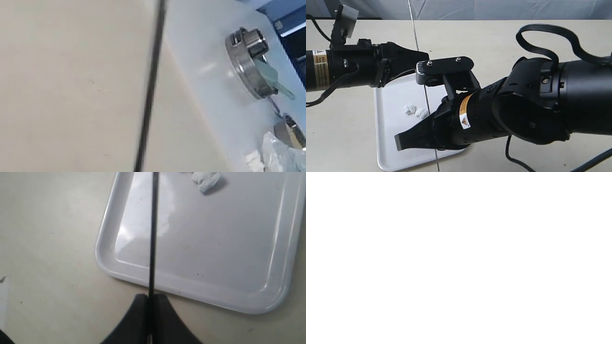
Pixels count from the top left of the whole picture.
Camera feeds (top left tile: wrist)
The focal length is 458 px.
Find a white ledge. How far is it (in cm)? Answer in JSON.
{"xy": [210, 30], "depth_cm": 119.5}
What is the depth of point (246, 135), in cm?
100.3
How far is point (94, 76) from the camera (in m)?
0.603
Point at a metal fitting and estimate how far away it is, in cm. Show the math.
Location: (250, 59)
Edge pixels: (239, 29), (268, 96)
Apparent size = √((268 - 239)² + (96 - 29)²) = 73 px
True size ≈ 19.5 cm
Distance from the camera = focal length · true size / apparent size = 458 · 19.5 / 73 = 122.3 cm
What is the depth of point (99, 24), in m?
0.692
